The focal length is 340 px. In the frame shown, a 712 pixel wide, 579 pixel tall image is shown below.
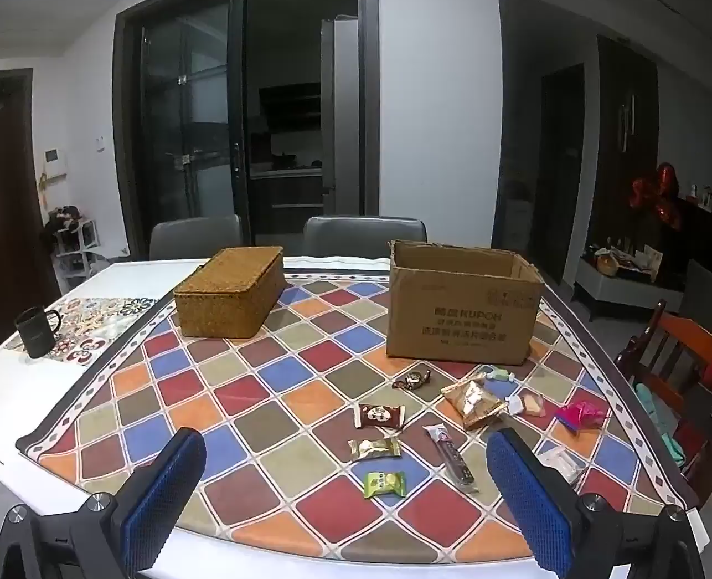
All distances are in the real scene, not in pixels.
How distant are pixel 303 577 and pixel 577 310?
270.7cm

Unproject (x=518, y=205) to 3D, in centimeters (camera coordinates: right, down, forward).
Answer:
(176.5, -95.6, 335.9)

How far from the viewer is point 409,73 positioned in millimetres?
1341

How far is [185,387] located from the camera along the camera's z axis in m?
0.446

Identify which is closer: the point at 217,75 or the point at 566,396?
the point at 566,396

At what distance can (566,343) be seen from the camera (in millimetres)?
563

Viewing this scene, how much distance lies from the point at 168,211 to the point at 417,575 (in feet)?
7.027

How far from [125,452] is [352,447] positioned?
0.292 m

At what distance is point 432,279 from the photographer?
45.8 cm

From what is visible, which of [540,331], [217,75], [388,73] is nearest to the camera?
[540,331]

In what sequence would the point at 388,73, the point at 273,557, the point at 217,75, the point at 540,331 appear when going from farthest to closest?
the point at 217,75
the point at 388,73
the point at 540,331
the point at 273,557

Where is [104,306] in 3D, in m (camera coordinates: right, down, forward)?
(-0.655, 0.021, 0.713)

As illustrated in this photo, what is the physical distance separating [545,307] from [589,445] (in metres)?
0.416

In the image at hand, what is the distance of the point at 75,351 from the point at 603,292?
2803 mm

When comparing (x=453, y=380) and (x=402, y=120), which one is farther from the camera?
(x=402, y=120)

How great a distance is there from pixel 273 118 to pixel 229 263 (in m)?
3.414

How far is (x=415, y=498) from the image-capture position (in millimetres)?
293

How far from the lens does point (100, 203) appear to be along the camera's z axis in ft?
5.555

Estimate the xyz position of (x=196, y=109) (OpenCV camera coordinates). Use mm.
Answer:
(-864, -1037, 1566)

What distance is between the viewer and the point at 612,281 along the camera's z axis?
1945 millimetres

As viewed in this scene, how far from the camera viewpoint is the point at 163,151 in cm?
167.1

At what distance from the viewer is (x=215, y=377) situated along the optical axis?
47.2 centimetres

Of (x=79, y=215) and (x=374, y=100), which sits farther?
(x=79, y=215)
